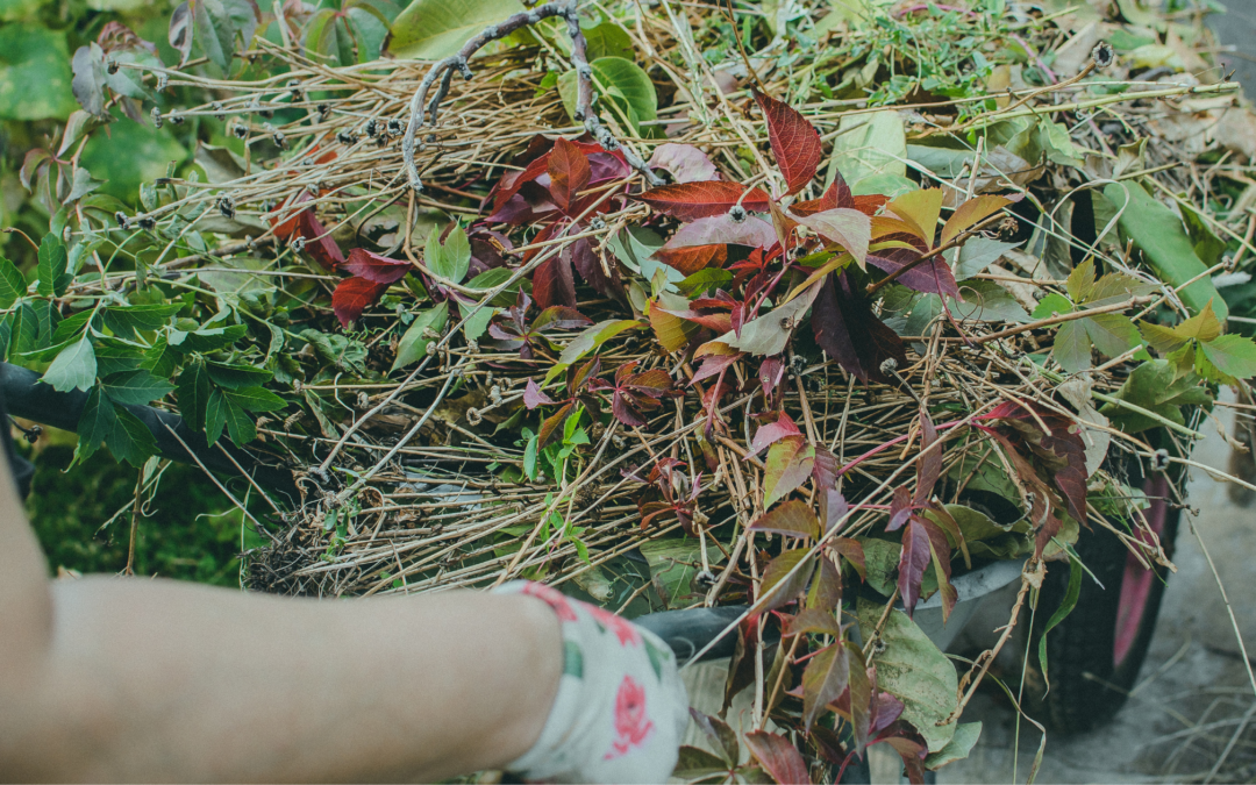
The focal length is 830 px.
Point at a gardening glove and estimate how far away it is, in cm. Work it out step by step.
Position in the image: (607, 701)
Opposite edges: (586, 602), (625, 782)
Size in the image = sqrt((625 - 586)**2 + (782 - 602)**2) = 184 px
Physical size ~ 8.6 cm
Distance from the camera = focal length * physical size / size in the image = 830 * 8.6 / 184 = 38.8 cm
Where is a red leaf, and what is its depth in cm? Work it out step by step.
Position in the image: (704, 199)
Opposite edges: (634, 198), (768, 198)
Size in the image = 768 - 634 = 134 px
Physical size ~ 8.3 cm
Distance from the camera = focal length * physical size / size in the image = 830 * 8.3 / 134 = 51.4 cm
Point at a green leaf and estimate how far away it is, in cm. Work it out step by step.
Position in the image: (913, 672)
Opposite edges: (865, 551), (948, 740)
Size in the image = sqrt((948 - 865)**2 + (740 - 551)**2) = 206 px
Physical size ~ 13.0 cm
Distance from the camera = focal length * physical size / size in the image = 830 * 13.0 / 206 = 52.4 cm
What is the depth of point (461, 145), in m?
0.729
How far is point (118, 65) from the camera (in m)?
0.773
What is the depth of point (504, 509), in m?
0.635
